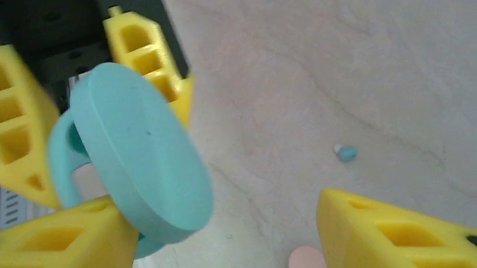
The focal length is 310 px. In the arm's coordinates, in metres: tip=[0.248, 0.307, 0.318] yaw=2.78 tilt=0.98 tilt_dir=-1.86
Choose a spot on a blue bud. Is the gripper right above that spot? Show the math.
Blue bud: pixel (345, 153)
Where the gripper would land: (257, 250)
Gap right in the image ≈ 0.117 m
Gap up in the image ≈ 0.106 m
Image right, in the arm's axes = (cos(yaw), sin(yaw)) = (cos(2.78), sin(2.78)) = (-0.935, 0.354)
Image up, in the arm's axes = (-sin(yaw), cos(yaw)) = (-0.354, -0.935)
Move = gap right · image right + gap up · image up = 0.117 · (-0.935, 0.354) + 0.106 · (-0.354, -0.935) = (-0.147, -0.058) m
Goal = tip + move = (0.248, 0.307) + (-0.147, -0.058) = (0.101, 0.249) m
Length of the move = √((-0.147)² + (-0.058)²) = 0.158 m
Lined up (within 0.02 m)? 0.158 ≥ 0.02, so no
